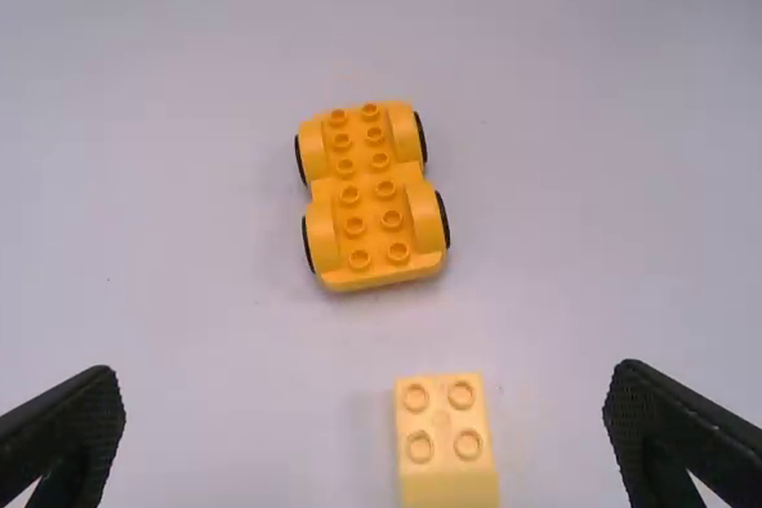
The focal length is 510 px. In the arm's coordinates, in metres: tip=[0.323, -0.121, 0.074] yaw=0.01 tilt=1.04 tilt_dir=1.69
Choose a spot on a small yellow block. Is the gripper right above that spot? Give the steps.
Small yellow block: at (448, 448)
Spot straight below the gripper: (417, 454)
Gap right in the picture ~ 0.011 m
Gap up in the picture ~ 0.002 m
Picture right, in the arm's axes = (cos(yaw), sin(yaw)) = (cos(0.01), sin(0.01)) = (1.000, 0.010)
Picture up, in the arm's axes = (-sin(yaw), cos(yaw)) = (-0.010, 1.000)
Move = gap right * picture right + gap up * picture up = 0.011 * (1.000, 0.010) + 0.002 * (-0.010, 1.000) = (0.011, 0.002) m
New position = tip + move = (0.323, -0.121) + (0.011, 0.002) = (0.334, -0.119) m
Length of the move = sqrt(0.011**2 + 0.002**2) = 0.011 m
Lined up (within 0.02 m)? 0.011 < 0.02, so yes
